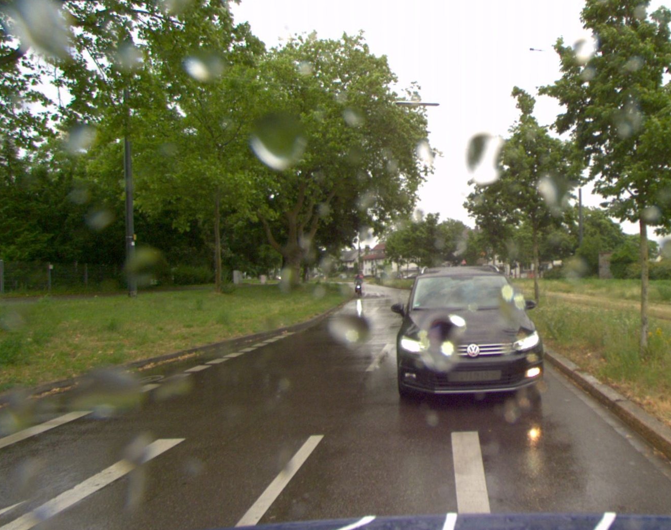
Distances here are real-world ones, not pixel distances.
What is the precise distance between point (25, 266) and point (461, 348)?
951 inches

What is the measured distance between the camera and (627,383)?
5011 mm

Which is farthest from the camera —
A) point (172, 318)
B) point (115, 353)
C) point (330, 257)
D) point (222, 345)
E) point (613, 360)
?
point (330, 257)

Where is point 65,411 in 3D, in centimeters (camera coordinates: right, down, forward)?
(-336, 195, 723)

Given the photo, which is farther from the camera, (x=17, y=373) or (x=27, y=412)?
(x=17, y=373)

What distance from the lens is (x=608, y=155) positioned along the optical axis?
617 cm

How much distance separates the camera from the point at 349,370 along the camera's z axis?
841 centimetres

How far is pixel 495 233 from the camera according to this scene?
19976 mm

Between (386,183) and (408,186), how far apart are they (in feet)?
14.5

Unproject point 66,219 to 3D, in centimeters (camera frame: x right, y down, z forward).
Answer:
(-1229, -216, 2692)

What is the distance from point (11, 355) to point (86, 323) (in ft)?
16.7

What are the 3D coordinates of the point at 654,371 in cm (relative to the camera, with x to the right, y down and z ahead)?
(439, 146, 553)

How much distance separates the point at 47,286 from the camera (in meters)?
25.0

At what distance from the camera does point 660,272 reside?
36686 mm

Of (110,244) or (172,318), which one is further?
(110,244)

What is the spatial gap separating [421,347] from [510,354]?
39.9 inches

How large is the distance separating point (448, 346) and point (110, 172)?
24771mm

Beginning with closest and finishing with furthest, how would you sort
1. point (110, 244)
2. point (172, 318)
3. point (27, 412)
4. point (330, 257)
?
1. point (27, 412)
2. point (172, 318)
3. point (110, 244)
4. point (330, 257)

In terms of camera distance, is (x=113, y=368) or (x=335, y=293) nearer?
(x=113, y=368)

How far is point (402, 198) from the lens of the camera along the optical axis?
31.8m

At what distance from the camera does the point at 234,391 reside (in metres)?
7.57

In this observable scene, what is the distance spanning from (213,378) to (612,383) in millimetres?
6412

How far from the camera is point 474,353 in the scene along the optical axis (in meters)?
4.95
